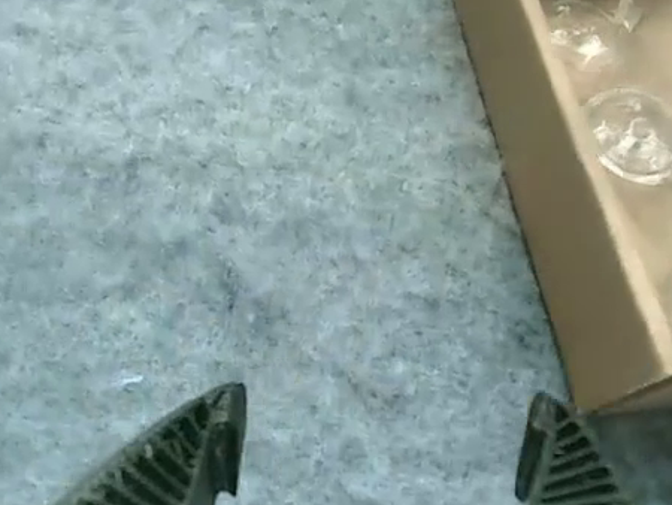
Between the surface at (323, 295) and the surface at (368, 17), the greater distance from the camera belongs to the surface at (368, 17).
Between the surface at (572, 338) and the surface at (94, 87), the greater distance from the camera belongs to the surface at (94, 87).
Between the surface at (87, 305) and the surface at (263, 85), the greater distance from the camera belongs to the surface at (263, 85).
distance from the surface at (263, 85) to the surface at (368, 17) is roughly 2 in
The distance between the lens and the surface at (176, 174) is 8 in.
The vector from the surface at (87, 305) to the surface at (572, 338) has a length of 5 in.
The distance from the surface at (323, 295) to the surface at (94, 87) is 4 in.
